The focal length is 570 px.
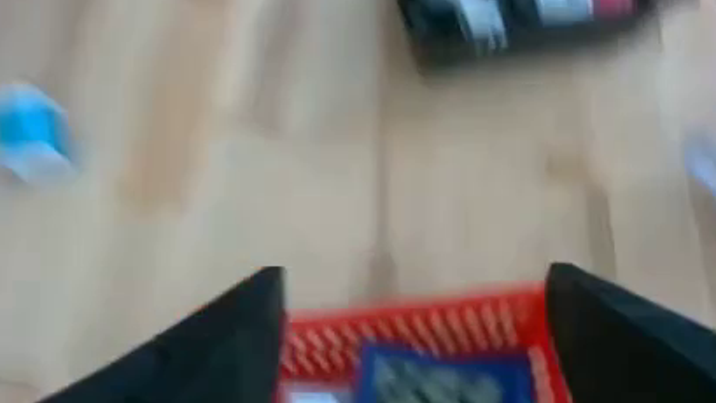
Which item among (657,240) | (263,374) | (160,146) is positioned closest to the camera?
(263,374)

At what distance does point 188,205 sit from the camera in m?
0.298

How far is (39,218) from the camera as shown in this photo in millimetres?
297

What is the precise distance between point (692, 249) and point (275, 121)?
0.229 m

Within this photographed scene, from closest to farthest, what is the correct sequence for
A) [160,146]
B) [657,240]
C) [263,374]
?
[263,374], [657,240], [160,146]

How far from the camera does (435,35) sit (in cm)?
30.2

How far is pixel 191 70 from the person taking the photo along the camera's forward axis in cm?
33.5

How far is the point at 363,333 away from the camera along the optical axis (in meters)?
0.224

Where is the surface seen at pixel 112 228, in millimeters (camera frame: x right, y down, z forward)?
(-125, 14, 294)

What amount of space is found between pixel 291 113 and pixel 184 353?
0.260 metres

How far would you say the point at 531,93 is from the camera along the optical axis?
32.3 centimetres

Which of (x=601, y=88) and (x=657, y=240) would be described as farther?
(x=601, y=88)

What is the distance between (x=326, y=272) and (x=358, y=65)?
5.01 inches

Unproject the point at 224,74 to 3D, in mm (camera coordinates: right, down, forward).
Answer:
(-78, -74, 334)

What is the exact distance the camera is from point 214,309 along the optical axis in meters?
0.086

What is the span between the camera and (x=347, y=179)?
30.3 centimetres

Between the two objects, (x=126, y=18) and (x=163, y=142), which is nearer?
(x=163, y=142)

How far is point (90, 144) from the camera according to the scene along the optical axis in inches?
12.41

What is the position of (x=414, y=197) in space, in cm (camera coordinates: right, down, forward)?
(2.9, -0.2, 29.8)

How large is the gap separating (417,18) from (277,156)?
4.21 inches

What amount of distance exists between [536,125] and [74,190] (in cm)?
25.2

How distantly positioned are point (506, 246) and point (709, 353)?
0.721 feet

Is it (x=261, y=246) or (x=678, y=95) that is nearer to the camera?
(x=261, y=246)
